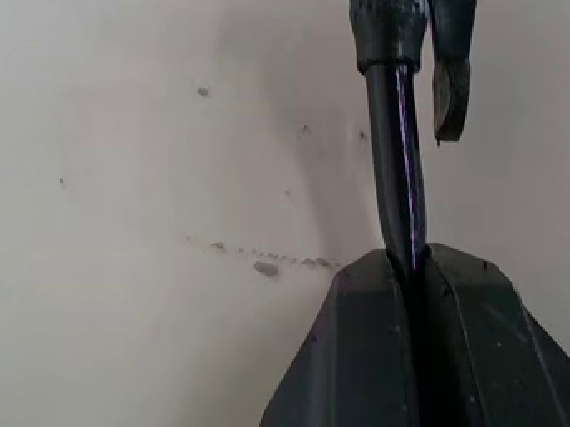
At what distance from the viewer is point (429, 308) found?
8.2 cm

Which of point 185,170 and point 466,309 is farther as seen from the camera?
point 185,170

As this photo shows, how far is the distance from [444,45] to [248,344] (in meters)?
0.054

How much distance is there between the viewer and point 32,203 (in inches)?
4.51

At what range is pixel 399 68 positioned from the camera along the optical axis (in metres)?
0.095

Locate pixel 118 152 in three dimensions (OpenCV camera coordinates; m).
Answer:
(-0.029, -0.011, 0.117)

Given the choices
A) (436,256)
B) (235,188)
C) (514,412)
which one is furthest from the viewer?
(235,188)

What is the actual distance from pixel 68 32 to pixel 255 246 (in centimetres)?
5.9

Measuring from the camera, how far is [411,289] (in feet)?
0.287

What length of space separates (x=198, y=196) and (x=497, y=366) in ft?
0.206

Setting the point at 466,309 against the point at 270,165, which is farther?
the point at 270,165

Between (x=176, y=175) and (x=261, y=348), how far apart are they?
34 millimetres

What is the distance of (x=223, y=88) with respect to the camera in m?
0.121

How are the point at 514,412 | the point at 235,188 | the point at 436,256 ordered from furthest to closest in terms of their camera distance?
the point at 235,188 → the point at 436,256 → the point at 514,412

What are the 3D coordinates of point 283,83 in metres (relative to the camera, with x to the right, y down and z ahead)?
(0.000, -0.023, 0.120)

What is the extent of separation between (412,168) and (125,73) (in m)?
0.061

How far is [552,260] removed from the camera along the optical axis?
0.101 m

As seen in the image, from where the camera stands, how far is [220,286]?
105 mm

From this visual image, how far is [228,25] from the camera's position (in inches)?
4.96

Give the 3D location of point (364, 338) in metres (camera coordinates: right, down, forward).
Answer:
(0.009, 0.013, 0.070)

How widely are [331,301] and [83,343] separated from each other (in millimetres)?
44

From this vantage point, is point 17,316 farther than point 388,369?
Yes

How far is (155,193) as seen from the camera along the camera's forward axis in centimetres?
11.4
